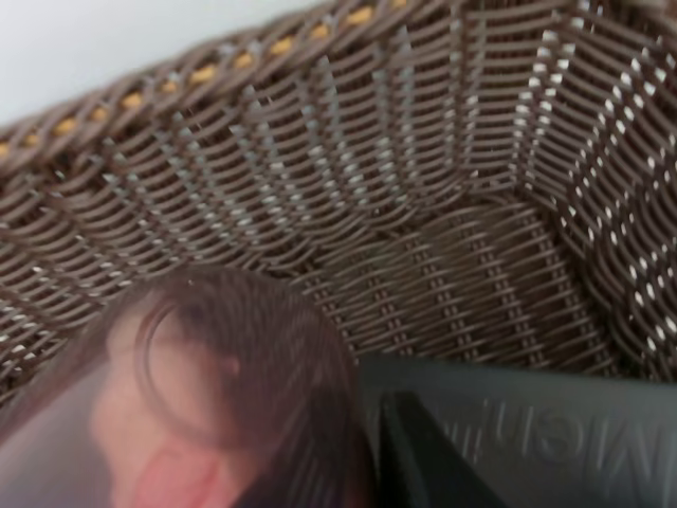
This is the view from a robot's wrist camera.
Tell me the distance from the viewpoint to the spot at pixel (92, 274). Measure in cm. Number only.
23.9
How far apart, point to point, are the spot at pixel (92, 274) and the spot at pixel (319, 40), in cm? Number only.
12.0
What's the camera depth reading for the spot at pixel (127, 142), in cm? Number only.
20.2
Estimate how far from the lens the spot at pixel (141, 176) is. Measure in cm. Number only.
21.5
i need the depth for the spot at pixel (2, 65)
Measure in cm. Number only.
26.7
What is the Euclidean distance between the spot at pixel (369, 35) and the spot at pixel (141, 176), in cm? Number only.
8.8
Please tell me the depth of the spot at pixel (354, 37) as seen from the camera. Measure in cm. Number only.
20.1
